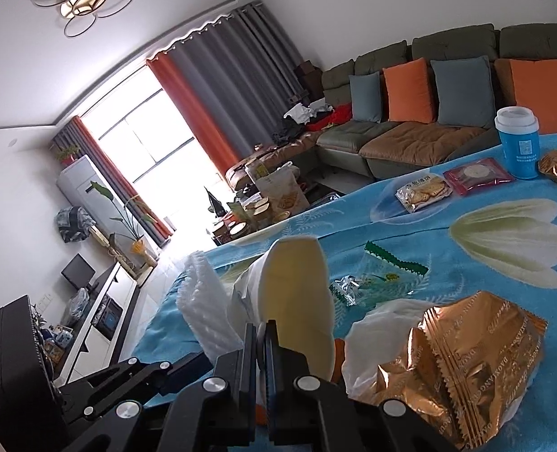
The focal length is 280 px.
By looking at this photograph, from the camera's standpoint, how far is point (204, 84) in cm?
337.0

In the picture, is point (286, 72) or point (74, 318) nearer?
point (74, 318)

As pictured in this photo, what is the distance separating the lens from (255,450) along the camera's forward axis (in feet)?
0.480

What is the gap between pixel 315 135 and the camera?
2.428m

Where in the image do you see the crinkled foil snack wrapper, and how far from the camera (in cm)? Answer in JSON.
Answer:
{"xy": [467, 357], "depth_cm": 10.0}

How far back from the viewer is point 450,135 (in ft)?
3.732

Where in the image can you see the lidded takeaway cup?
(518, 141)

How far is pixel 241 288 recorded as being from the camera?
0.141 metres

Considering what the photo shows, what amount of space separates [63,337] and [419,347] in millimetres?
2254

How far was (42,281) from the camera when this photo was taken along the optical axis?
183.1cm

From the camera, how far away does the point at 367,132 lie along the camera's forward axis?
71.12 inches

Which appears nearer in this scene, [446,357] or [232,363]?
[232,363]

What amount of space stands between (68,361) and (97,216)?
2.177 metres

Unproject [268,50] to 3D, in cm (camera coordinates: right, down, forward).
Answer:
(-8.5, -255.8, 339.9)

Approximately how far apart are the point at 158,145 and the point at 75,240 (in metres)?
1.797

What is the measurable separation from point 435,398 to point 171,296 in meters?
0.411

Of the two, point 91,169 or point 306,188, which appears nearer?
point 306,188

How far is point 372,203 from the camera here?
0.346m

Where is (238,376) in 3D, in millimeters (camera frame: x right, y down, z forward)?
(-12, 48, 78)
